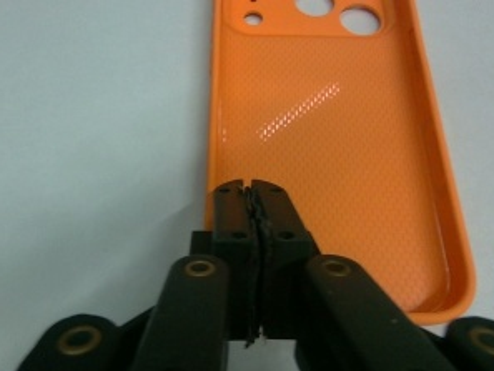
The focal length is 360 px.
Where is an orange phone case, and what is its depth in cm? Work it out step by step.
Pixel: (335, 150)
Endpoints: (208, 162), (449, 162)
Span in the image = 449 - 208 = 241 px
Actual span ~ 7.8 cm
Depth = focal length * actual span / span in the image = 360 * 7.8 / 241 = 11.7 cm
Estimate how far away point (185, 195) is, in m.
0.12
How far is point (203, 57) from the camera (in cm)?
14.3
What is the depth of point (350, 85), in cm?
13.5
